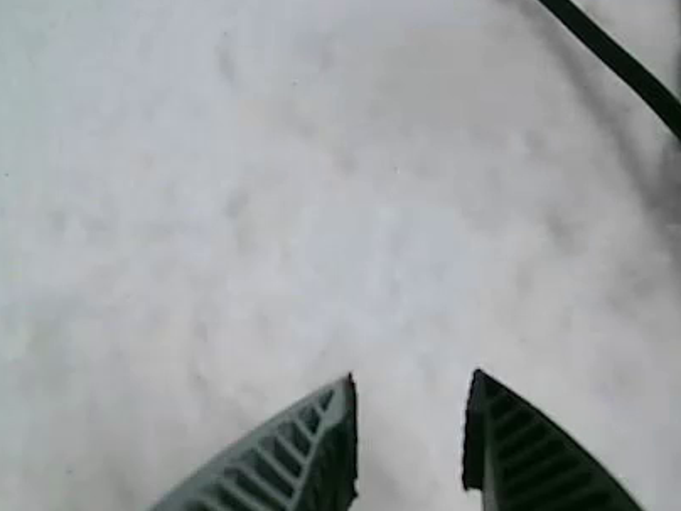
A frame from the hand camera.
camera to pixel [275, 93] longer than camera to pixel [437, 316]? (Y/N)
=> Y
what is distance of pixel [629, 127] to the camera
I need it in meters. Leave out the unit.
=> 0.154
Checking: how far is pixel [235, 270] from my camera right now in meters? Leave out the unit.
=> 0.173
